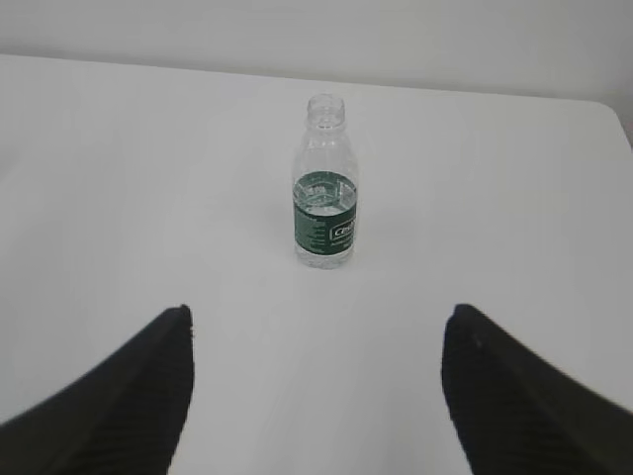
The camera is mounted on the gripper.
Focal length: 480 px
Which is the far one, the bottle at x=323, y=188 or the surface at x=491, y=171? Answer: surface at x=491, y=171
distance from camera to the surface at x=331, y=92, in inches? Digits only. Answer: 27.0
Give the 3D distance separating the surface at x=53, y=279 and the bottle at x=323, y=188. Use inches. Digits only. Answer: 10.9
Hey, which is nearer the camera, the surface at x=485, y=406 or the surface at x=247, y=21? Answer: surface at x=485, y=406
